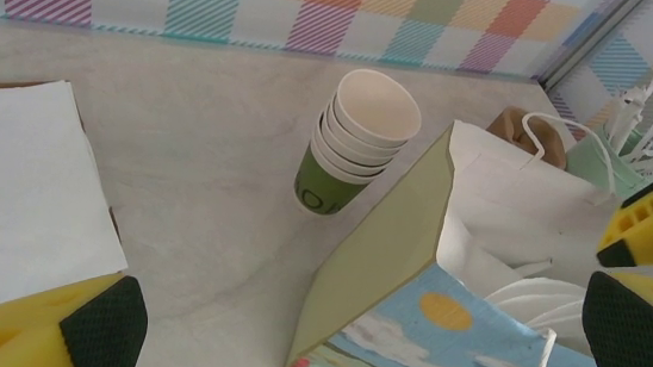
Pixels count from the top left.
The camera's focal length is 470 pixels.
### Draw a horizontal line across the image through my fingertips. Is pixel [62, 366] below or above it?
below

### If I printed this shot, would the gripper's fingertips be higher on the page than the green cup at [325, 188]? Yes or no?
no

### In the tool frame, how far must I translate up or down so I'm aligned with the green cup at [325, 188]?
20.4 centimeters down

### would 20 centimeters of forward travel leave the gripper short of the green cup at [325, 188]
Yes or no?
yes

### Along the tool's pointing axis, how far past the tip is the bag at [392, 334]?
13.7 centimeters

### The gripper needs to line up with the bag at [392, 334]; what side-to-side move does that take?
2.0 centimeters to the right

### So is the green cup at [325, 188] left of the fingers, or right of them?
left

